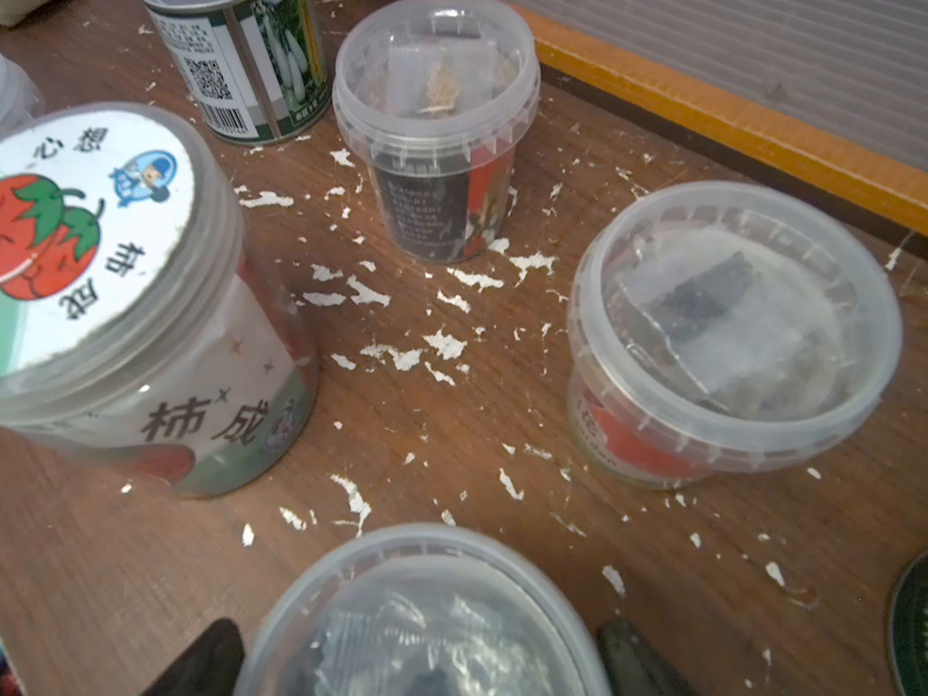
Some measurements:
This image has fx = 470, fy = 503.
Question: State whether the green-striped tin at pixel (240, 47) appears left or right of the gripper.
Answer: Left, no doubt.

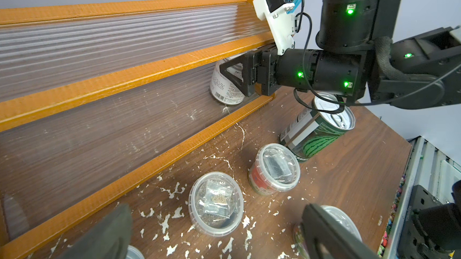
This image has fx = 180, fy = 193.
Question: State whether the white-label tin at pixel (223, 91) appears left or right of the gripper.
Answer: Right, no doubt.

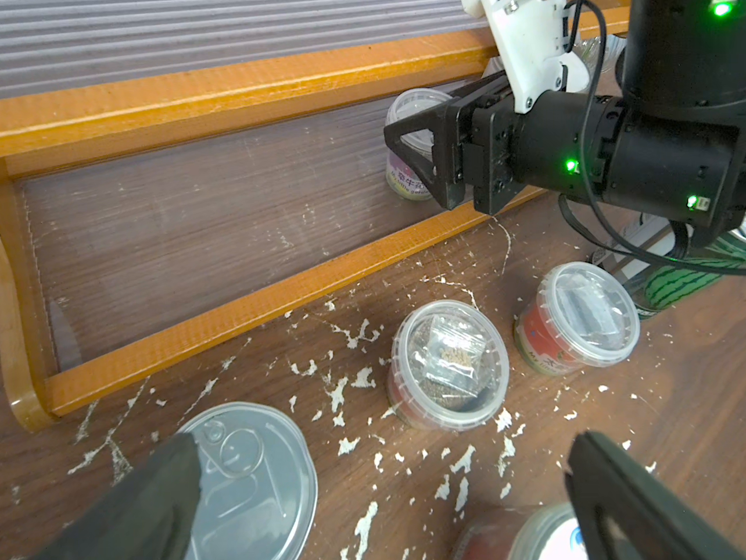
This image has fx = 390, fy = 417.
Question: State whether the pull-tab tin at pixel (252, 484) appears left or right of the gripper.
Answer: Left, no doubt.

